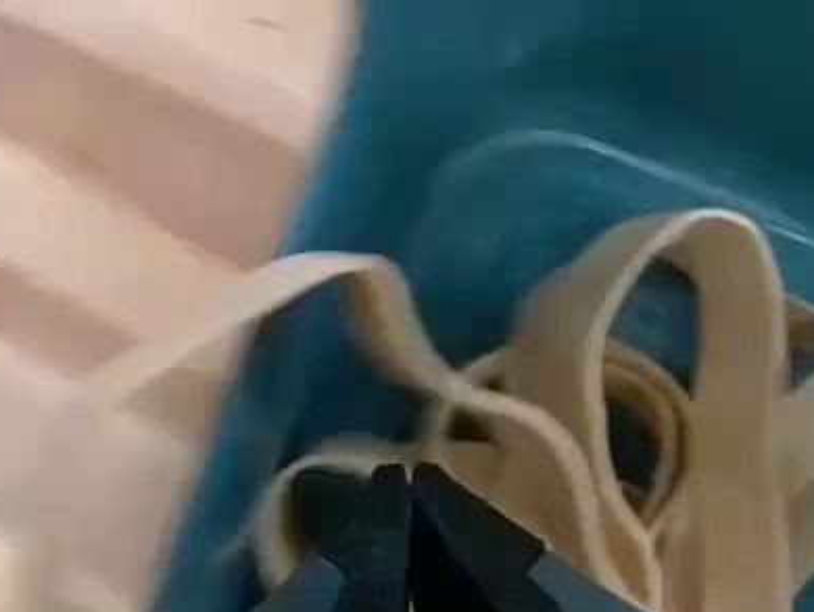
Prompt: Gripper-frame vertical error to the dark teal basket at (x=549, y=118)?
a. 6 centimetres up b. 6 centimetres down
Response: a

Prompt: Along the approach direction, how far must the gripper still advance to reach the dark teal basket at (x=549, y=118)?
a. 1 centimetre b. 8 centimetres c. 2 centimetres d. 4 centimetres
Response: b

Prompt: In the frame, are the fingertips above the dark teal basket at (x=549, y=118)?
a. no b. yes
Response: a

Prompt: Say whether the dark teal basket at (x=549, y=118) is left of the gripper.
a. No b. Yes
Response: a

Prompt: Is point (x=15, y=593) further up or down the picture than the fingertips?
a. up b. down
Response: b

